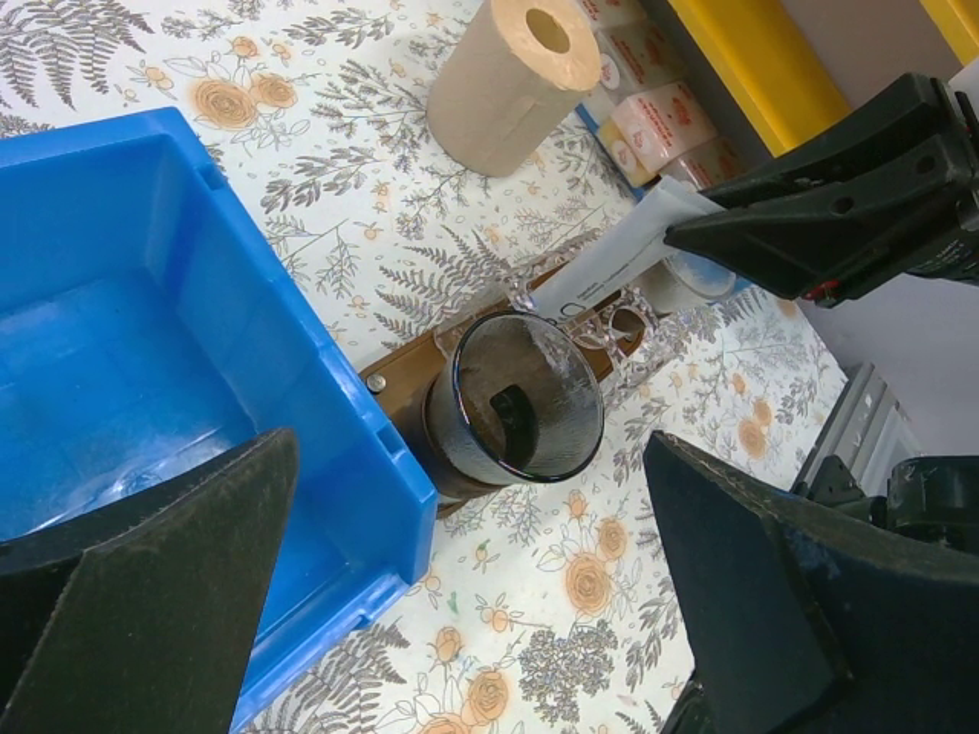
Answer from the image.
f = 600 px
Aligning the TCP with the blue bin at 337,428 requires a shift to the left.
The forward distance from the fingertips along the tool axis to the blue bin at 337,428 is 7 centimetres.
